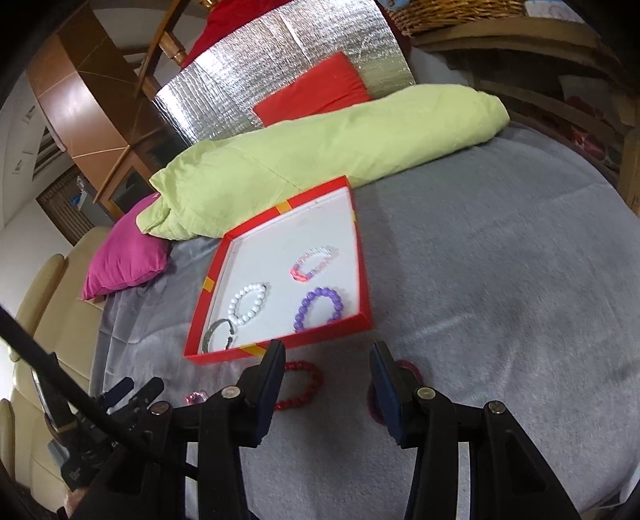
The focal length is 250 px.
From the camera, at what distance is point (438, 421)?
0.205 feet

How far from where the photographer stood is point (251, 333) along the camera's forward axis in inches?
11.58

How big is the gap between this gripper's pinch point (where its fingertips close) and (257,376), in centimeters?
4.7

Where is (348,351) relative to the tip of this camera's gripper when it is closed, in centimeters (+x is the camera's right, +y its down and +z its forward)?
(2.1, 2.7, 9.1)

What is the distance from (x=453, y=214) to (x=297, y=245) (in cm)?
22.0

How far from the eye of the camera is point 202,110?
759 millimetres

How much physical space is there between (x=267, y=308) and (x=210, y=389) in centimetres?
13.3

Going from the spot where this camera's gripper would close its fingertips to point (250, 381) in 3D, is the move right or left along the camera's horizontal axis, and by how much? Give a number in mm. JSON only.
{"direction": "left", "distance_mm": 30}

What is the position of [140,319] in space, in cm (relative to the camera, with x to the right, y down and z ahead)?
(-52.8, 10.5, 55.8)

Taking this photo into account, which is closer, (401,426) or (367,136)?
(401,426)

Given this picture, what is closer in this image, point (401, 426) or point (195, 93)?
point (401, 426)

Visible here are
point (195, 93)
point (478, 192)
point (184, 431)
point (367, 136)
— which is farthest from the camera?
point (195, 93)

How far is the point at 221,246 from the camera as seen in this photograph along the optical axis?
1.457 feet

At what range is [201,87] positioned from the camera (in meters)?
0.67

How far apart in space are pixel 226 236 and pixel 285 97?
0.64m

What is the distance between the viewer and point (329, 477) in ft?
0.51

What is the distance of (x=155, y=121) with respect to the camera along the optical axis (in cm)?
74.5

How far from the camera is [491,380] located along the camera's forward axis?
14.3cm

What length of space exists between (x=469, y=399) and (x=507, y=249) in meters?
0.15

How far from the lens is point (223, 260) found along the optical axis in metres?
0.44

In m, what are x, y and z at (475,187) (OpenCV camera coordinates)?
(0.205, -0.128, 0.270)

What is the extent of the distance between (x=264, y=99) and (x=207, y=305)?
0.85m

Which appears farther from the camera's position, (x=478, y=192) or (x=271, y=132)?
(x=271, y=132)

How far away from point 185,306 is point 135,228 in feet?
1.24

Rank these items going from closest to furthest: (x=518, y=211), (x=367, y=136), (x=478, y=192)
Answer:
(x=518, y=211) → (x=478, y=192) → (x=367, y=136)

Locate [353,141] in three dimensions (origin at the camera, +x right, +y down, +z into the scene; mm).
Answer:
(48, -234, 358)

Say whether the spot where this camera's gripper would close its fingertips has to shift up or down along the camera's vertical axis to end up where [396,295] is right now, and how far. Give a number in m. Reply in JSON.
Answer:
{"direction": "up", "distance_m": 0.024}
